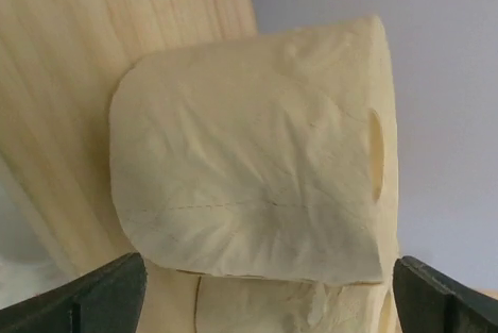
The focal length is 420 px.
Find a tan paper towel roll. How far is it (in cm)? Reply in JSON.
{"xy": [253, 147], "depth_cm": 14.8}
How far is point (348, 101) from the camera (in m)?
0.14
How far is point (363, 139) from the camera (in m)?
0.14
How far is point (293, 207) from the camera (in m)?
0.15
